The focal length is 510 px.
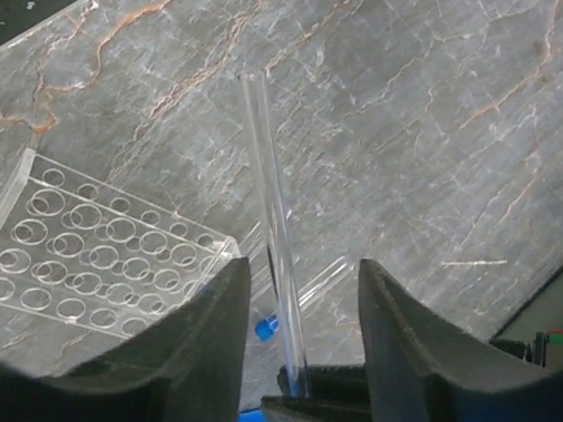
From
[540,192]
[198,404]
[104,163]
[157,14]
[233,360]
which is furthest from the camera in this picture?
[540,192]

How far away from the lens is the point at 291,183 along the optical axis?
325mm

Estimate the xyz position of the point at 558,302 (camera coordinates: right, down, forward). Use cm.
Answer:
(24.4, 8.1, 43.2)

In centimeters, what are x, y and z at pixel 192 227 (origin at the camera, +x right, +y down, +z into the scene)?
(-5.5, 1.0, 32.0)

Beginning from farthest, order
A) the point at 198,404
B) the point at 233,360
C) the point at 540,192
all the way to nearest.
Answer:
the point at 540,192
the point at 233,360
the point at 198,404

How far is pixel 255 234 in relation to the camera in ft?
1.105

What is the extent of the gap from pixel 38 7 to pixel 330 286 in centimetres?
25.7

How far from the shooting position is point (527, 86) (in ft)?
1.115

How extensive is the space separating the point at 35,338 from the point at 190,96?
186 millimetres

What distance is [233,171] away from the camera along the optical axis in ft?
1.014

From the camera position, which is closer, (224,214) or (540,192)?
(224,214)

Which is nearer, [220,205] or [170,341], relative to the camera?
[170,341]

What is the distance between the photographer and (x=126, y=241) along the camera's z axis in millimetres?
312

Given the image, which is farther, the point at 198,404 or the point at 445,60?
the point at 445,60

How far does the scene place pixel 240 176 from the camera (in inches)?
12.30

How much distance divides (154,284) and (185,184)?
74 mm

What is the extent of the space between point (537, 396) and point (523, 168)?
0.380 metres

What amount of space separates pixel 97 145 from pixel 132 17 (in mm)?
71

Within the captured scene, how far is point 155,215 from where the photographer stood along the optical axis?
0.309 m

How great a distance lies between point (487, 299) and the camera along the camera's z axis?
0.446 m

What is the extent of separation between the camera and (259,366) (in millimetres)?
403

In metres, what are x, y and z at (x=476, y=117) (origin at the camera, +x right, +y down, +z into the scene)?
(0.135, -0.065, 0.341)

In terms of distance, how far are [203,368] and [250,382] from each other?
0.344 metres
